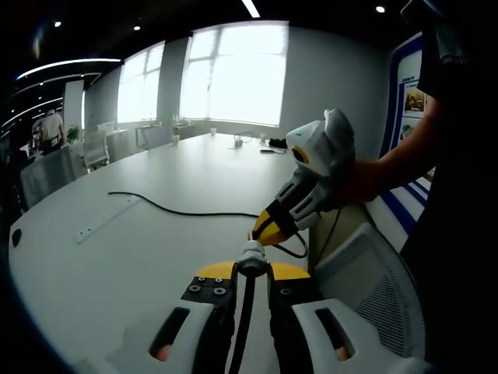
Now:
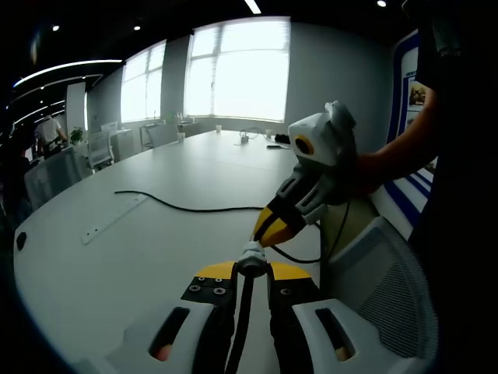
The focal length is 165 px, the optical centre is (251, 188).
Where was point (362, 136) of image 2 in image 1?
[356, 142]
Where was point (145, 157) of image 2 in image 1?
[140, 158]
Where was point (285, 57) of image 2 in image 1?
[283, 61]
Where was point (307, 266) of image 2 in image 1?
hidden
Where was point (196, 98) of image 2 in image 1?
[192, 100]
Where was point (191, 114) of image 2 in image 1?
[187, 116]
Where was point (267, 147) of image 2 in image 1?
[260, 151]
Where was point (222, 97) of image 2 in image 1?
[218, 100]
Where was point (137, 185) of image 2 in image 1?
[131, 186]
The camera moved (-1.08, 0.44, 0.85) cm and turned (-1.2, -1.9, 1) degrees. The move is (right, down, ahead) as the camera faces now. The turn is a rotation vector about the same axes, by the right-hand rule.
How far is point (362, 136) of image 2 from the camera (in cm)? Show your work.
In image 1: (356, 142)
Lens distortion: too large to triangulate
Depth by eye ≈ 192.5 cm
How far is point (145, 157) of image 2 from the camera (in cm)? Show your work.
In image 1: (140, 158)
Lens distortion: too large to triangulate
Depth by eye ≈ 93.5 cm
